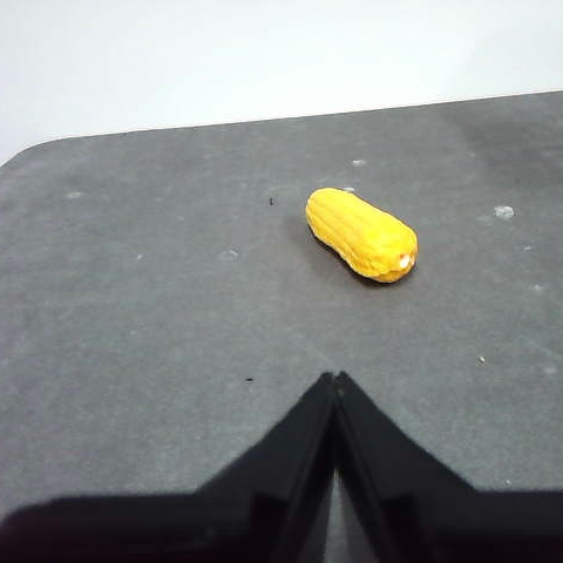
<question>Please check if the yellow corn cob's width goes beyond 3 centimeters. Reply YES or NO.</question>
<answer>YES.</answer>
<question>Estimate how far from the lens the yellow corn cob is.</question>
<answer>The camera is 36.4 centimeters from the yellow corn cob.</answer>
